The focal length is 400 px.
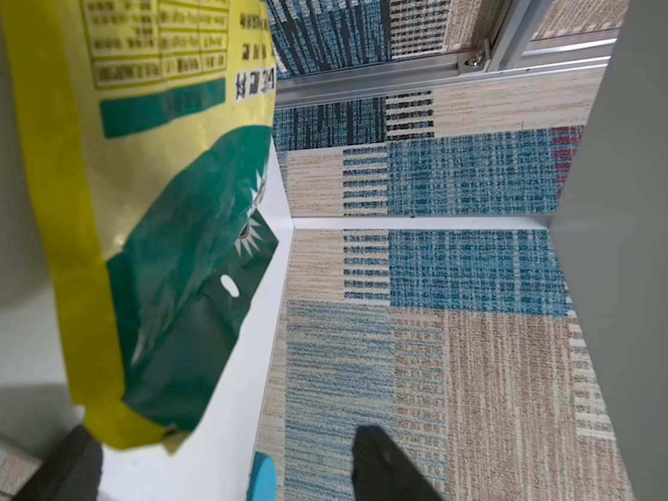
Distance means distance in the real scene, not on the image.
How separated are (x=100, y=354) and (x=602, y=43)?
0.640m

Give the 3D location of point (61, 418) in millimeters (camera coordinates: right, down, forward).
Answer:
(-60, 35, 79)

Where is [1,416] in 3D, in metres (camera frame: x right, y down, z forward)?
(-0.062, 0.030, 0.064)

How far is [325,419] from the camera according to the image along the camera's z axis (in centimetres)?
59.9

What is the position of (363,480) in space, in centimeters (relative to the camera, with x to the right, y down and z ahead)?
(0.5, 4.8, 9.8)

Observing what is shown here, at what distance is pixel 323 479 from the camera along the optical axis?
23.26 inches

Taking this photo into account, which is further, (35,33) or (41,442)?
(41,442)

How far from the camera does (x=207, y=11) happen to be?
83 millimetres

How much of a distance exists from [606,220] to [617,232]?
0.033 ft

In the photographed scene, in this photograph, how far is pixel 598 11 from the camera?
504 mm

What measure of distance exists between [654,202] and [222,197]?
17.1 cm

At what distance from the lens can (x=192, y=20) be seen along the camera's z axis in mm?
78

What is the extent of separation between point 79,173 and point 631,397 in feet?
0.749

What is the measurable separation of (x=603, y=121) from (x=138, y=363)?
0.232 m

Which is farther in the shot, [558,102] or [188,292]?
[558,102]

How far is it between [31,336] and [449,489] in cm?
59.3

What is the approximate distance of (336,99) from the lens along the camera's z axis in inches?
24.35

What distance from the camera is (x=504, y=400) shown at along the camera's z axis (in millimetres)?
571

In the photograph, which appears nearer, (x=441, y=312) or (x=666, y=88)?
(x=666, y=88)

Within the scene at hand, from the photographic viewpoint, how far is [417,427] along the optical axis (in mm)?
582

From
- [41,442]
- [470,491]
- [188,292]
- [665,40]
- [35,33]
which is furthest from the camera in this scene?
[470,491]

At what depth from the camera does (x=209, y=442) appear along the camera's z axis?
0.160 meters

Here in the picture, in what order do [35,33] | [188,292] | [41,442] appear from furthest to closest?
[188,292] → [41,442] → [35,33]
